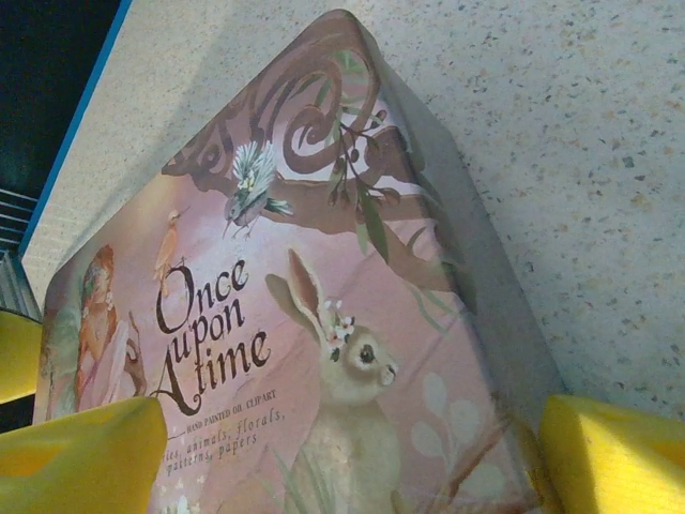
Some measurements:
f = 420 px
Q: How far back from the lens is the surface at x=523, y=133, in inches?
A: 7.2 in
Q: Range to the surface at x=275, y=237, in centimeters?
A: 13.7 cm
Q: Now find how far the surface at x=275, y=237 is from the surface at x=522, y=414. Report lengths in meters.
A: 0.088 m
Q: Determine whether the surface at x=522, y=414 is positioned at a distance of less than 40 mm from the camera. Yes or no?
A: No
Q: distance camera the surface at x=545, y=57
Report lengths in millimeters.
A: 183 mm
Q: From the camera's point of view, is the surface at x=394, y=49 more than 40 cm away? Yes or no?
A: No
